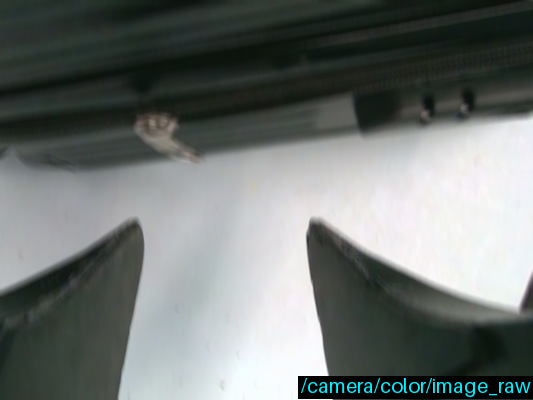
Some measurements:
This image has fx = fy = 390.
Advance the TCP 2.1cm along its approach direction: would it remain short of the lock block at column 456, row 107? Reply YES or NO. YES
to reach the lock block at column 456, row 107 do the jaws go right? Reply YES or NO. YES
